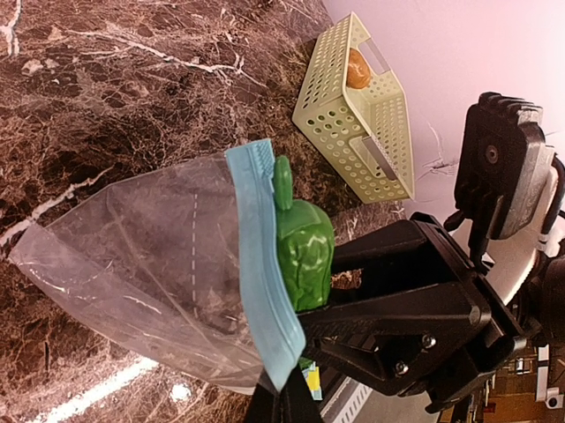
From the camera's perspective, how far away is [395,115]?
0.53 m

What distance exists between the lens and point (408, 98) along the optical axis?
0.62 metres

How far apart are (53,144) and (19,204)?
4.5 cm

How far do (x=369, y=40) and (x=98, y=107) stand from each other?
0.49 meters

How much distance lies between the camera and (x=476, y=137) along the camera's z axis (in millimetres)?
100

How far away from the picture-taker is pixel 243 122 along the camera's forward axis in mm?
296

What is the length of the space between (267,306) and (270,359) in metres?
0.01

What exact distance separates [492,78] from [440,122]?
0.16m

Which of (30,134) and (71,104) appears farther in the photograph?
(71,104)

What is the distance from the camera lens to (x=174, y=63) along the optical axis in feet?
0.80

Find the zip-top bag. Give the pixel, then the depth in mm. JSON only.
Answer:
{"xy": [141, 256], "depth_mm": 206}

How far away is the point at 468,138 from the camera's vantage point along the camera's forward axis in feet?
0.35

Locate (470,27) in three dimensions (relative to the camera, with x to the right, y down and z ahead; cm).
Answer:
(42.7, -40.4, 47.9)

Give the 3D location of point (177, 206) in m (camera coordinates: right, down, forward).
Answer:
(-0.078, -0.005, 0.235)

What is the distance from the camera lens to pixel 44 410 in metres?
0.11

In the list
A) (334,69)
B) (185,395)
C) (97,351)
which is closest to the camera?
(97,351)

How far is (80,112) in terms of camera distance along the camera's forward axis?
173 mm

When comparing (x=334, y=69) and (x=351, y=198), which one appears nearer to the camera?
(x=334, y=69)
